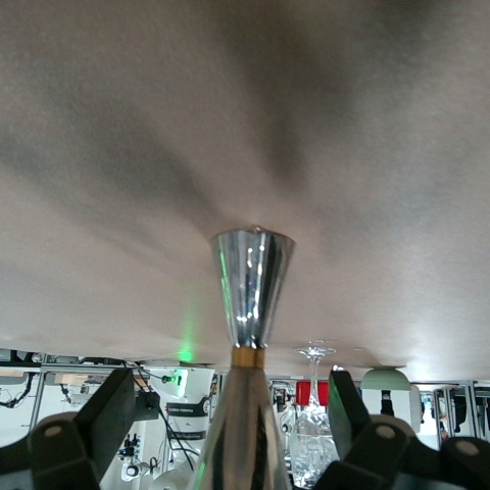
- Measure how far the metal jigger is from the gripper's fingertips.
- 1 in.
